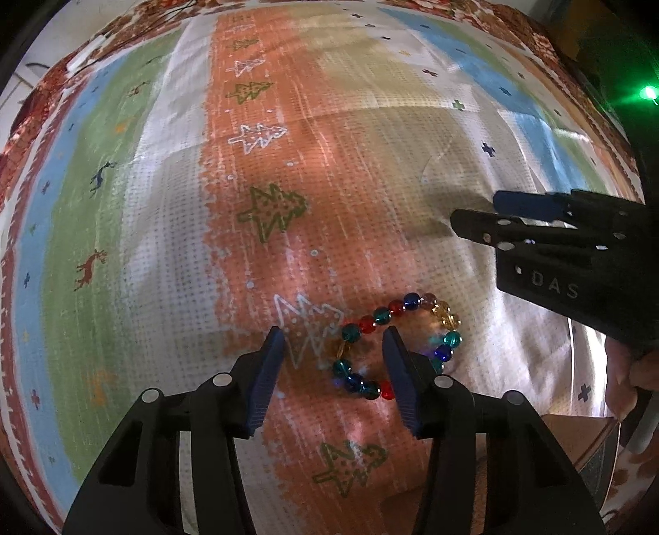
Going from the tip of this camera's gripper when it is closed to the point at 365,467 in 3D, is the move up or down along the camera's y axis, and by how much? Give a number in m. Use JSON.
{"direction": "down", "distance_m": 0.068}

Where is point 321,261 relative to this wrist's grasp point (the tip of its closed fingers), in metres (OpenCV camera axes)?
(-0.006, -0.040, 0.003)

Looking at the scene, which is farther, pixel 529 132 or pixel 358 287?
pixel 529 132

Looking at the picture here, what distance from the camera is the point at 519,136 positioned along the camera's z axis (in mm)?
186

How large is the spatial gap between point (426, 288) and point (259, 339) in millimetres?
92

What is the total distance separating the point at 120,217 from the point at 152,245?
4.3cm

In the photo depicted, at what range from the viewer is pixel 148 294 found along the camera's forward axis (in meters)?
0.114

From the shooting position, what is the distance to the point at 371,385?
11.3 centimetres

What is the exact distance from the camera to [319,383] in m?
0.114

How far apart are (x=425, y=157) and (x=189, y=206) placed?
6.38 inches

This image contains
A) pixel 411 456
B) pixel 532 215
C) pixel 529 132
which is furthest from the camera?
pixel 529 132

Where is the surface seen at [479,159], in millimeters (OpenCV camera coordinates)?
(118, -91, 166)

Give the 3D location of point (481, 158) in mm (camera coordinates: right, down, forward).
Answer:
(121, -93, 167)

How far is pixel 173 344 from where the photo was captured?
10.9 cm

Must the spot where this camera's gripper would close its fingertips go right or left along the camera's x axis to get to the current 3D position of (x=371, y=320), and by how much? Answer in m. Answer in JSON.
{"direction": "right", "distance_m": 0.019}

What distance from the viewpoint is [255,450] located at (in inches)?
3.85

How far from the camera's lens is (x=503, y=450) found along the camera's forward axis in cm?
4.6

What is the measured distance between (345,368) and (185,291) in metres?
0.092

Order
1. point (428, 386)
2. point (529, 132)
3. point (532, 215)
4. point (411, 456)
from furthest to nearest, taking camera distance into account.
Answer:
point (529, 132) > point (532, 215) > point (411, 456) > point (428, 386)

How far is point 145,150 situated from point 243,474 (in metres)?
0.232

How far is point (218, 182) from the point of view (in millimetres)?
141

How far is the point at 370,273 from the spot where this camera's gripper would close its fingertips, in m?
0.039

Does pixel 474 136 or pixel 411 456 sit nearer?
pixel 411 456

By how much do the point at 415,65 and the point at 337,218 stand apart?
0.230m

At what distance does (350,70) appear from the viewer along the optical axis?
7.39 inches

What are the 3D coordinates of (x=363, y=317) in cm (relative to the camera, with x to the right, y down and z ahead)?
(1.5, 2.2, 12.2)

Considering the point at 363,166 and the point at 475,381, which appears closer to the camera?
the point at 475,381
